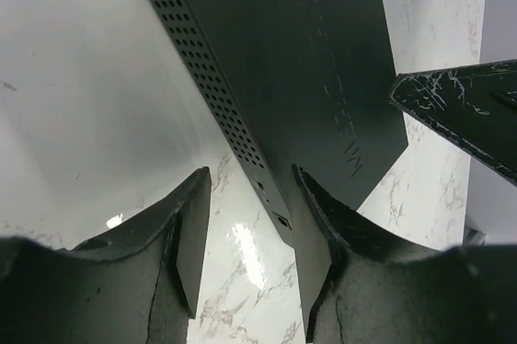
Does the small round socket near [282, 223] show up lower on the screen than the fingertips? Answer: yes
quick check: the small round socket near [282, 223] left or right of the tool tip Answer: right
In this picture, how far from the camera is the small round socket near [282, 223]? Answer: 18.5 cm
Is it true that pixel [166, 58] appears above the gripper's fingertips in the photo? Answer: yes
